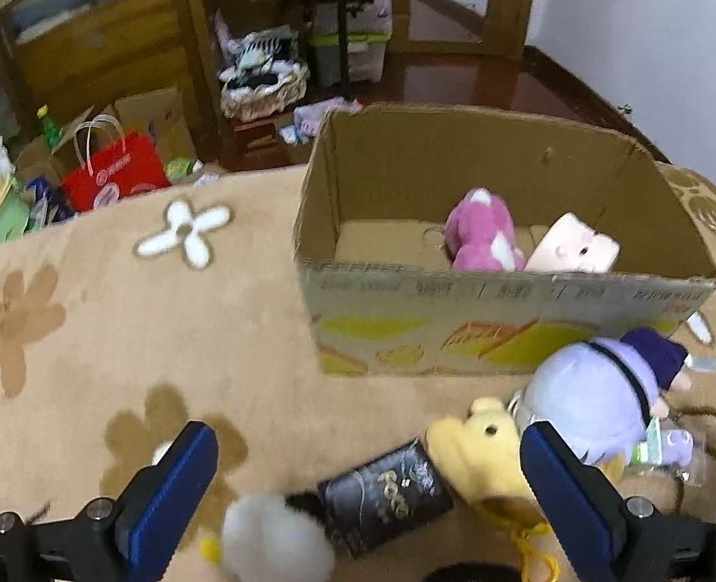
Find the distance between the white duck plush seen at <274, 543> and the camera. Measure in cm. 15.1
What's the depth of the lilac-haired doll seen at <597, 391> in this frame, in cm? 14.5
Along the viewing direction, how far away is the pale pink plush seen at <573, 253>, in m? 0.235
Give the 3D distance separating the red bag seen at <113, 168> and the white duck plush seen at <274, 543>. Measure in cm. 86.3
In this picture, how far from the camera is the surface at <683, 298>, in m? 0.165
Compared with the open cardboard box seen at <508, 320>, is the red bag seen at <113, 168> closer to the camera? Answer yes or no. No
